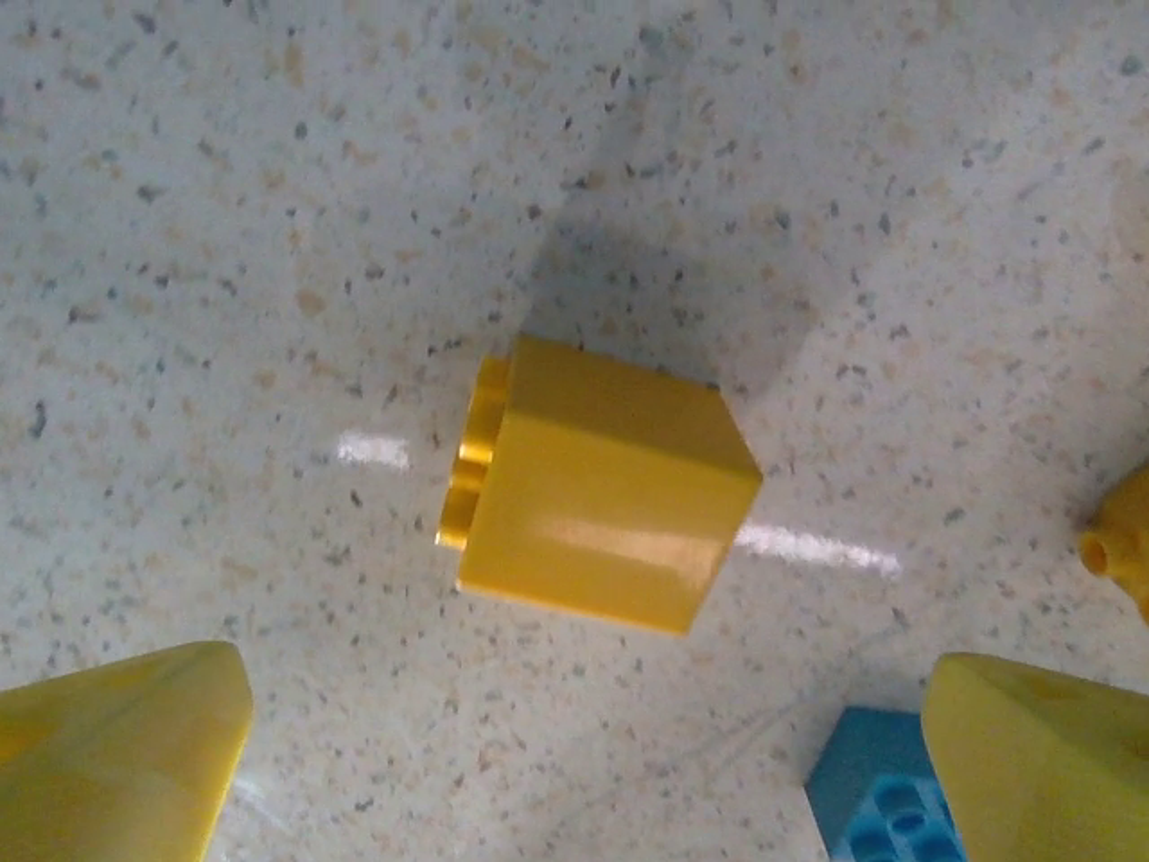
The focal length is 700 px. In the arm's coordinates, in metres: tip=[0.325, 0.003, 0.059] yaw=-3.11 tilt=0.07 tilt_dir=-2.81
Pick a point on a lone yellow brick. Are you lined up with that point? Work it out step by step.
Lone yellow brick: at (602, 485)
Where the gripper would land: (577, 602)
Gap right in the image ≈ 0.004 m
Gap up in the image ≈ 0.021 m
Image right, in the arm's axes = (cos(yaw), sin(yaw)) = (cos(-3.11), sin(-3.11)) = (-1.000, -0.032)
Image up, in the arm's axes = (-sin(yaw), cos(yaw)) = (0.032, -1.000)
Move = gap right × image right + gap up × image up = 0.004 × (-1.000, -0.032) + 0.021 × (0.032, -1.000) = (-0.003, -0.021) m
Goal = tip + move = (0.325, 0.003) + (-0.003, -0.021) = (0.322, -0.018) m
Distance to move = √((-0.003)² + (-0.021)²) = 0.021 m
Lined up (within 0.02 m)? 0.021 ≥ 0.02, so no
